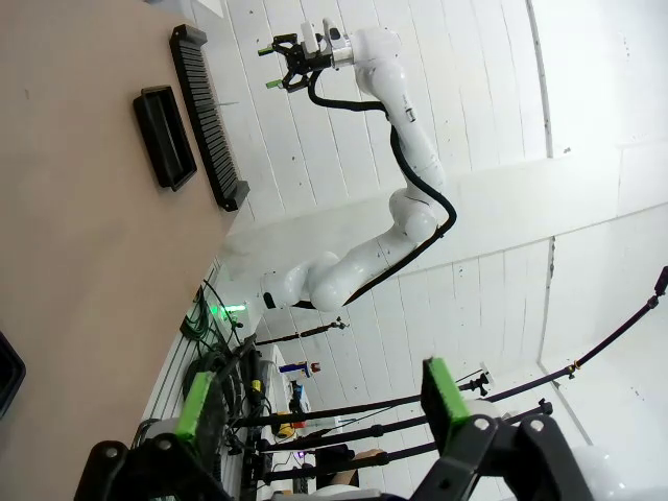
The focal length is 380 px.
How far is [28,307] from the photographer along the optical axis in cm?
26.8

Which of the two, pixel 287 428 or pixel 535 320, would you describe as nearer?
pixel 287 428

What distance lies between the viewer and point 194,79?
0.815m

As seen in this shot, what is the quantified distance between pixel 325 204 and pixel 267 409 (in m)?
1.341

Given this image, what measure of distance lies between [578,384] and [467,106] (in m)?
2.399

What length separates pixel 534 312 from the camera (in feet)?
8.581

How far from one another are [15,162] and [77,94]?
16.7 centimetres

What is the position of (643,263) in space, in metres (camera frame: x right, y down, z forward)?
(2.681, 0.073, 2.434)

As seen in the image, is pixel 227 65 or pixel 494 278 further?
pixel 494 278

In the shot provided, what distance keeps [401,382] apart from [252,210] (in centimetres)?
179.2

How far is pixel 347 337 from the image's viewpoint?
264.3 centimetres

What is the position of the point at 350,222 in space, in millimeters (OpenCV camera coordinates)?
(108, -192, 2223)

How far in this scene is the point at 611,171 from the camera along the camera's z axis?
6.749ft

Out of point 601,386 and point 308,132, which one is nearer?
point 308,132

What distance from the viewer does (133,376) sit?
0.414 m

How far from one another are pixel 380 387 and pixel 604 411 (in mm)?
1888

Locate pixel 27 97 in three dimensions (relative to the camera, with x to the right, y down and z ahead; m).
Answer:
(-0.332, -0.172, 0.284)

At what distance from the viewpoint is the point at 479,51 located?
1.772 m

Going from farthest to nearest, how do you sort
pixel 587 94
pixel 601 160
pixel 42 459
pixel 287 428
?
pixel 601 160 → pixel 587 94 → pixel 287 428 → pixel 42 459

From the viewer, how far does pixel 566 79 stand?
5.929 ft

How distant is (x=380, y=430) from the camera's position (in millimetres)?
1015

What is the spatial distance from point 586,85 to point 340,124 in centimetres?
160.3

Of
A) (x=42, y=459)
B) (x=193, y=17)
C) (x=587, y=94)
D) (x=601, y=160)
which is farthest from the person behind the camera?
(x=601, y=160)
